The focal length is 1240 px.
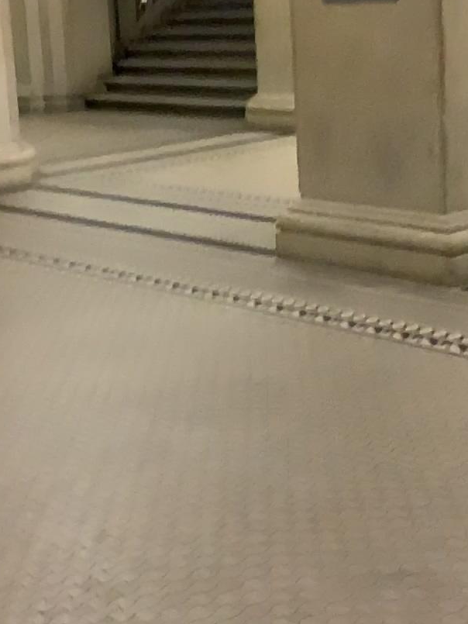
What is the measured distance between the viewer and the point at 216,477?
3.20m

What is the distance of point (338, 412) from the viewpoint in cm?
360

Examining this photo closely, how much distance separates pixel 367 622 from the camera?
8.15 ft

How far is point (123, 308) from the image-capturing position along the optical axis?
4.74 m

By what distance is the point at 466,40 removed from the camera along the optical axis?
479 cm

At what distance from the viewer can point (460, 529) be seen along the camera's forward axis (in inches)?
112
